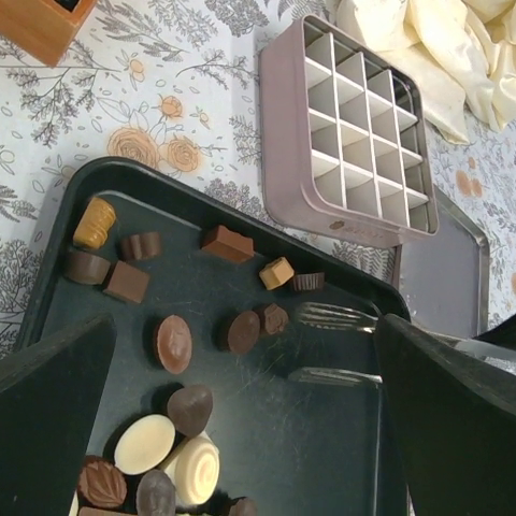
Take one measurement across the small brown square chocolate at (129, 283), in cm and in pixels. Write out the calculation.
Actual size ≈ 2.3 cm
Endpoints: (111, 276), (145, 289)
Apparent size = √((145 - 111)² + (289 - 276)²) = 36 px
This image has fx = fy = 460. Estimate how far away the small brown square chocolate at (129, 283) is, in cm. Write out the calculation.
Depth = focal length · actual size / apparent size = 460 · 2.3 / 36 = 29.4 cm
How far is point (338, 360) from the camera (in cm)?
41.5
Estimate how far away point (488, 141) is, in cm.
73.3
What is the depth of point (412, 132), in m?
0.491
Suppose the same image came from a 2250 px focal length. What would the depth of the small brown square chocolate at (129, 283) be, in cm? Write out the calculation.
Depth = focal length · actual size / apparent size = 2250 · 2.3 / 36 = 143.8 cm
